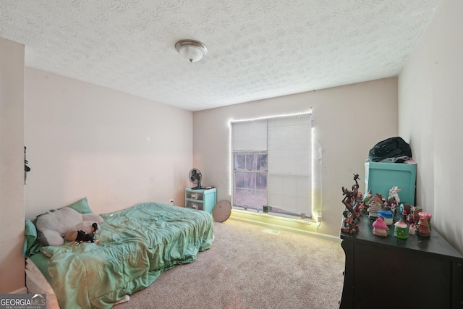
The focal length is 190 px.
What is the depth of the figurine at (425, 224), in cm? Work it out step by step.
Opposite edges: (424, 211), (423, 236)
Physical span ≈ 16.1 cm
Span in the image = √((424 − 423)² + (236 − 211)²) = 25 px
Depth = focal length × physical span ÷ span in the image = 190 × 16.1 ÷ 25 = 122.4 cm
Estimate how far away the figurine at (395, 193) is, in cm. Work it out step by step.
Opposite edges: (396, 185), (396, 204)
Physical span ≈ 16.5 cm
Span in the image = 204 − 185 = 19 px
Depth = focal length × physical span ÷ span in the image = 190 × 16.5 ÷ 19 = 165.0 cm
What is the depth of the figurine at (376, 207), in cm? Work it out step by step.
Opposite edges: (377, 193), (373, 220)
Physical span ≈ 22.7 cm
Span in the image = √((377 − 373)² + (220 − 193)²) = 27 px
Depth = focal length × physical span ÷ span in the image = 190 × 22.7 ÷ 27 = 159.7 cm
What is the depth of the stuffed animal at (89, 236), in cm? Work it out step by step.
Opposite edges: (74, 241), (98, 241)
Physical span ≈ 27.3 cm
Span in the image = 98 − 74 = 24 px
Depth = focal length × physical span ÷ span in the image = 190 × 27.3 ÷ 24 = 216.1 cm
